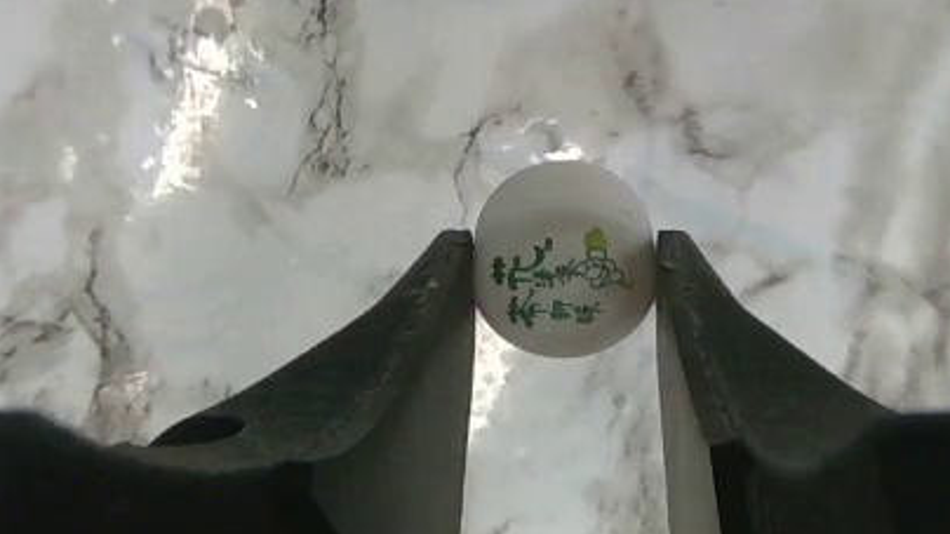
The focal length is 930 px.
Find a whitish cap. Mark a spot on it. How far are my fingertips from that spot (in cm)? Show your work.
Where the fingertips would meet: pixel (568, 254), depth ≈ 14.9 cm
Whitish cap: pixel (565, 255), depth ≈ 13.6 cm
Forward = object depth - fingertip depth = 13.6 - 14.9 = -1.3 cm
Right of the fingertips ≈ 0.0 cm
Down from the fingertips ≈ -0.2 cm
Distance = √(forward² + right² + down²) = √((-1.3)² + 0.0² + (-0.2)²) = 1.3 cm
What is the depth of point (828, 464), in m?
0.038
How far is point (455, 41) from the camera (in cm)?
24.2
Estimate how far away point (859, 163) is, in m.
0.261
